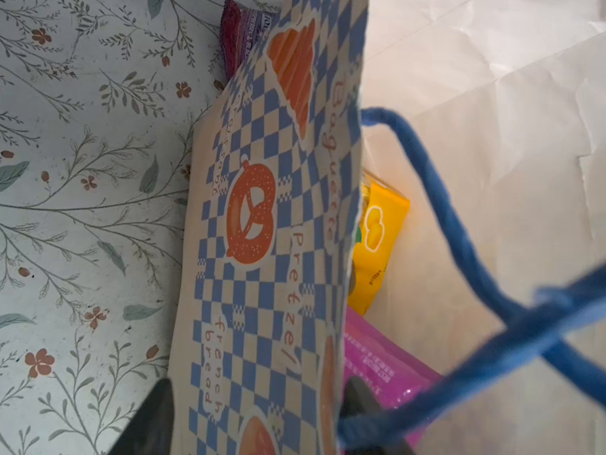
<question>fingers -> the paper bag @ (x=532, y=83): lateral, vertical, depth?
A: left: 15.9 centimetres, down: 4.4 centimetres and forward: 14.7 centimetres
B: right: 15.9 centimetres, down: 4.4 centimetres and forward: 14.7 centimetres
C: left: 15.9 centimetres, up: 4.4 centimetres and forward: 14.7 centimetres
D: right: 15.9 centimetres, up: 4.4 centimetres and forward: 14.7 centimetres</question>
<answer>D</answer>
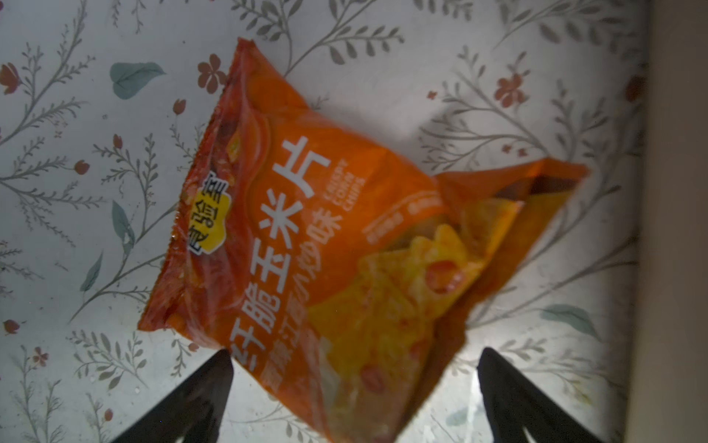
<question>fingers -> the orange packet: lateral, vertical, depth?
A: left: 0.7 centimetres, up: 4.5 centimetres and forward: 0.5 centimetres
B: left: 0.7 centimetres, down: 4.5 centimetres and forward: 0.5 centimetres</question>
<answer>A</answer>
